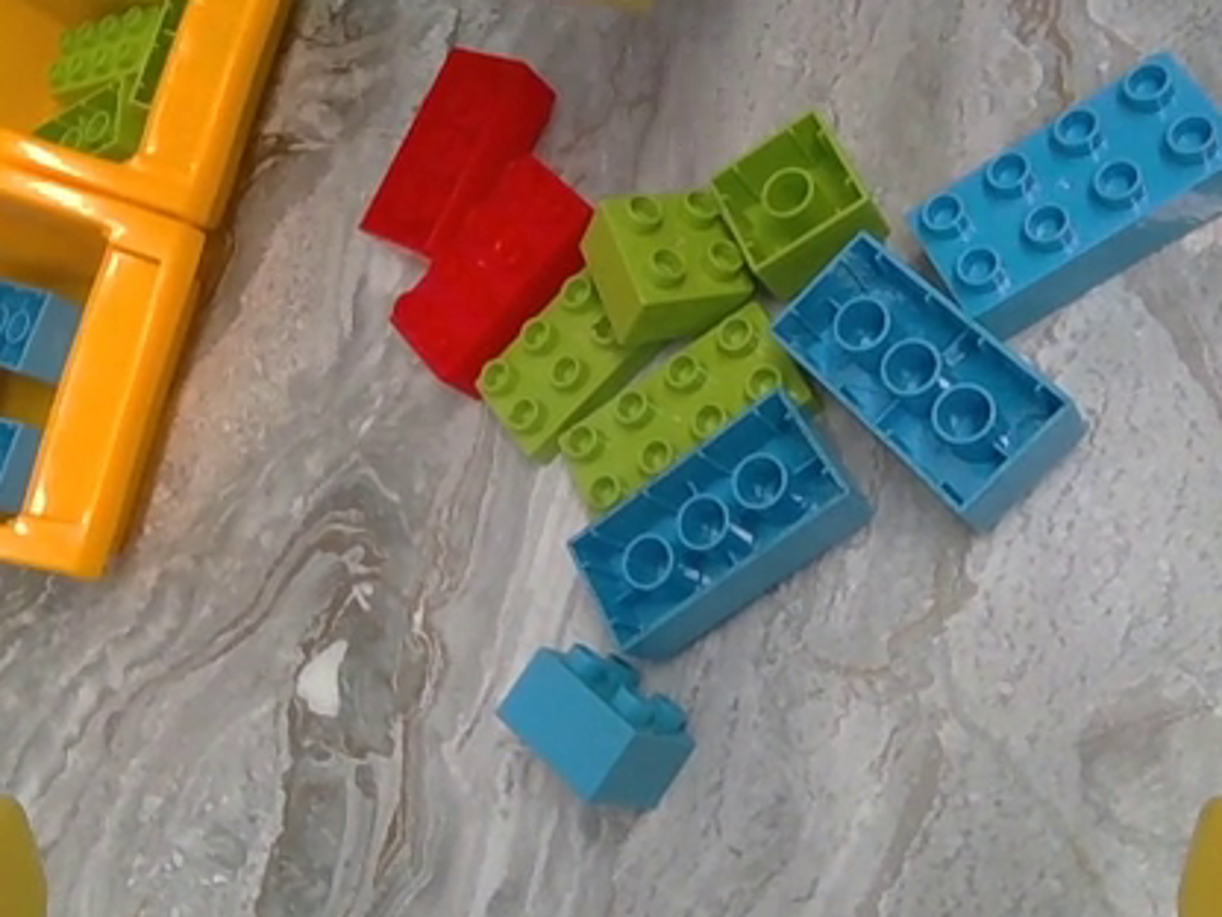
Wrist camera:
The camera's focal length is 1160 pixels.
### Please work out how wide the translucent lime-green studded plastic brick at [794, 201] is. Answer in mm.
32 millimeters

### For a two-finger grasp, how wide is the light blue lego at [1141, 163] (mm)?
35 millimeters

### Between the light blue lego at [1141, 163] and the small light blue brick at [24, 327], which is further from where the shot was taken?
the small light blue brick

